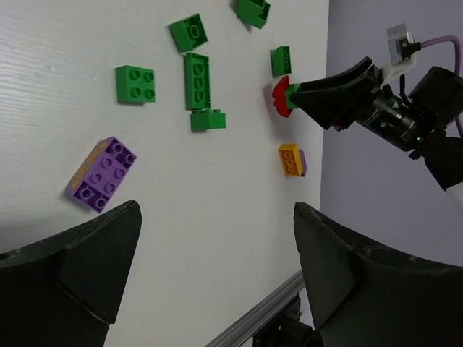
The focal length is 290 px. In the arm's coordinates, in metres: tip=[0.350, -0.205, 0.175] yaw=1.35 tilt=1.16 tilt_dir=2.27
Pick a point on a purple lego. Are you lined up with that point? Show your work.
Purple lego: at (103, 170)
Spot straight below the gripper: (78, 189)
Error right in the picture ≈ 0.021 m
Error up in the picture ≈ 0.015 m
Picture right, in the arm's axes = (cos(yaw), sin(yaw)) = (cos(1.35), sin(1.35)) = (0.219, 0.976)
Picture up, in the arm's axes = (-sin(yaw), cos(yaw)) = (-0.976, 0.219)
Move = error right * picture right + error up * picture up = 0.021 * (0.219, 0.976) + 0.015 * (-0.976, 0.219) = (-0.010, 0.024) m
New position = tip + move = (0.350, -0.205) + (-0.010, 0.024) = (0.340, -0.181) m
Distance to move = sqrt((-0.010)^2 + 0.024^2) = 0.026 m
Lined up (within 0.02 m)? 0.026 >= 0.02, so no
